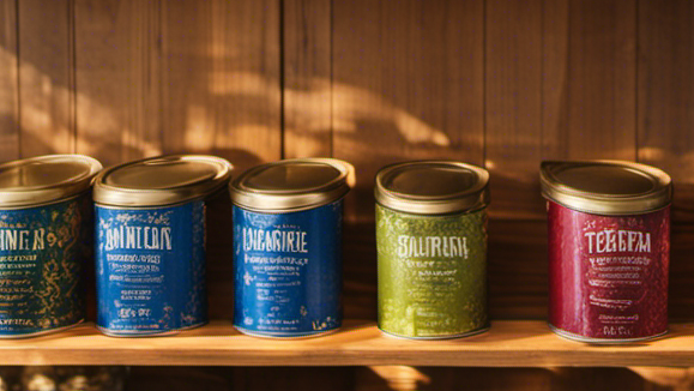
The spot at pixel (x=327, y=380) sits 40.3 inches from the camera.
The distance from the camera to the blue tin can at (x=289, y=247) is 35.1 inches.
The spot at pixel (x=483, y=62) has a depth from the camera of 39.7 inches.
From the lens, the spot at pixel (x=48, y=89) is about 40.1 inches away.
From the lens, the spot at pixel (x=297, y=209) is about 35.0 inches away.
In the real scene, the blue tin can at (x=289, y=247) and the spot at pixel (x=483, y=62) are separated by 8.5 inches, point to point.
